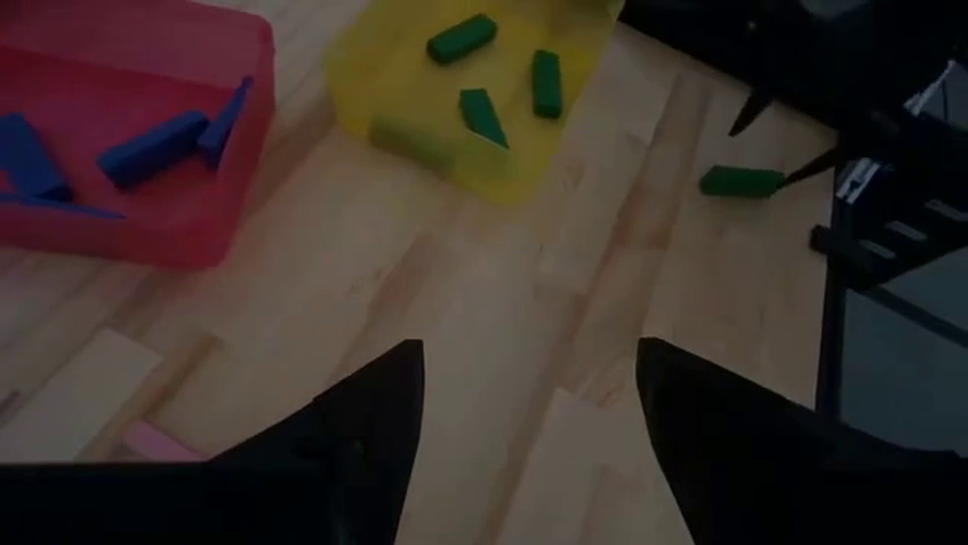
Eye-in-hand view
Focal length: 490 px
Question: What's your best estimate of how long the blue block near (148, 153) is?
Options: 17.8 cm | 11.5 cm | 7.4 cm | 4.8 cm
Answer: 7.4 cm

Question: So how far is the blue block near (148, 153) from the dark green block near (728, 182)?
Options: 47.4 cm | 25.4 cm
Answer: 47.4 cm

